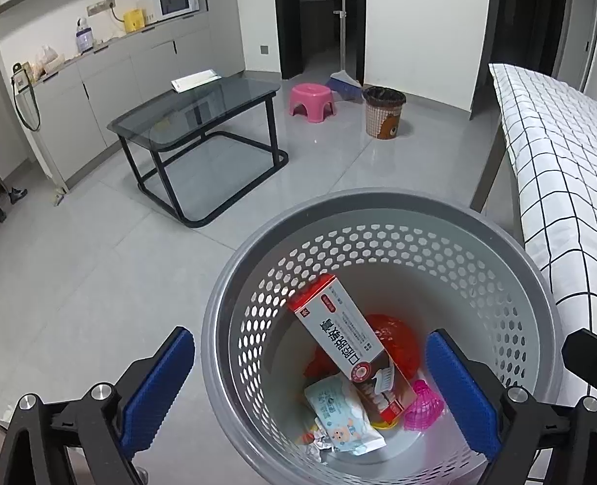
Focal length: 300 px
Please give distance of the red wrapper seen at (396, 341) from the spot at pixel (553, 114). 53 cm
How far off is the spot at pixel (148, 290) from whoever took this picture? 109 cm
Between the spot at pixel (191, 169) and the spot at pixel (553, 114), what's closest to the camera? the spot at pixel (553, 114)
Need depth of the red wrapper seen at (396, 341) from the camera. 34 cm
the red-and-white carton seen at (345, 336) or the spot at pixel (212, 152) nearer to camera the red-and-white carton seen at (345, 336)
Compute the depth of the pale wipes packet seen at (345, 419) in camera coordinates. 31 cm
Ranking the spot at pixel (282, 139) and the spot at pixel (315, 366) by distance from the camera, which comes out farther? the spot at pixel (282, 139)
